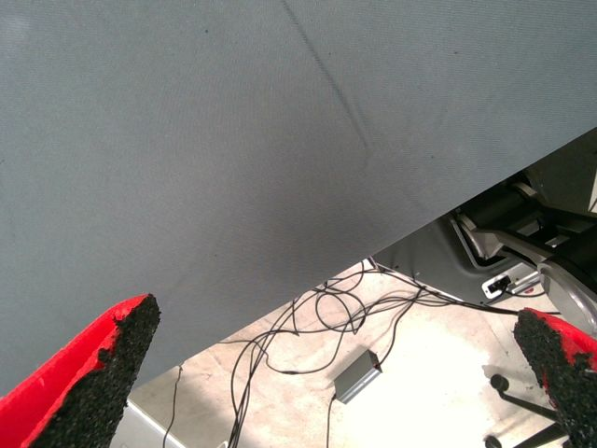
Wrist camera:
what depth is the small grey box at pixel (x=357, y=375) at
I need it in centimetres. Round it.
141 cm.
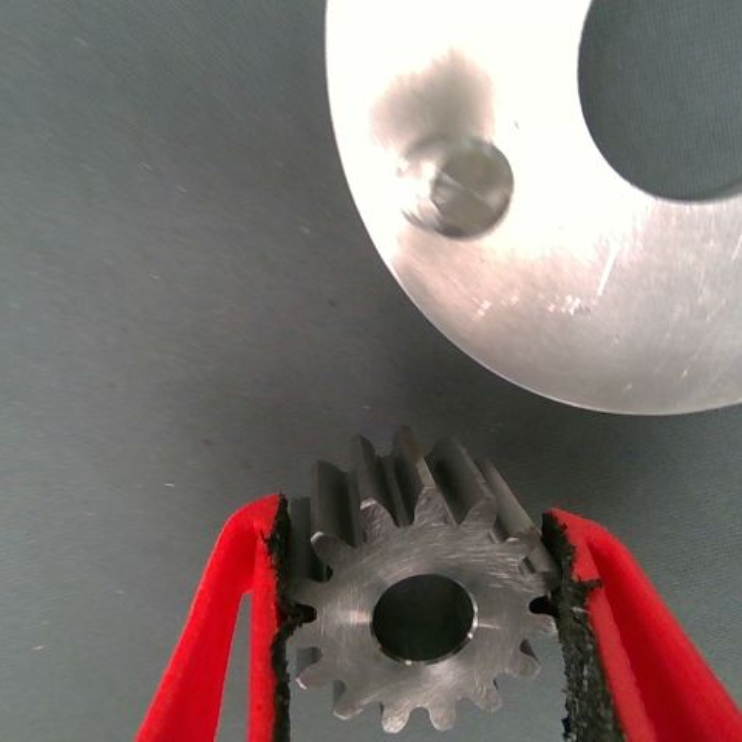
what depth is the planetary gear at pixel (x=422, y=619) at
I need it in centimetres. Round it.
9 cm.
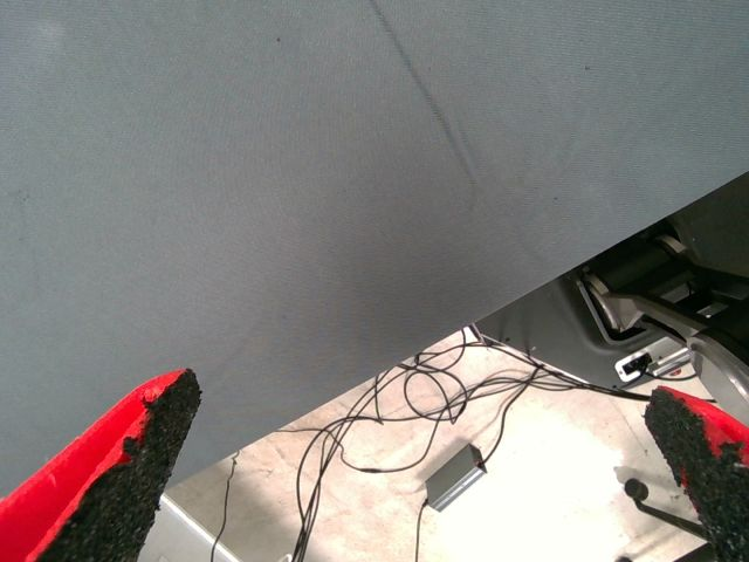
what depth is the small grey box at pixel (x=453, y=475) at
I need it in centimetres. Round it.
141 cm.
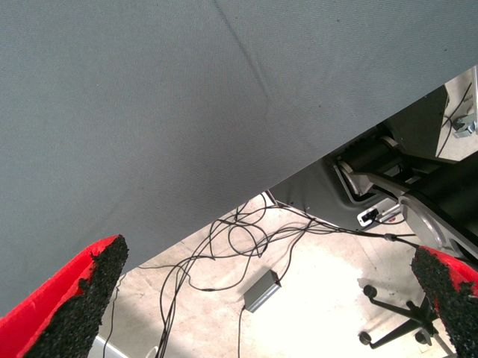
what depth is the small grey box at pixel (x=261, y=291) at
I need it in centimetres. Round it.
142 cm.
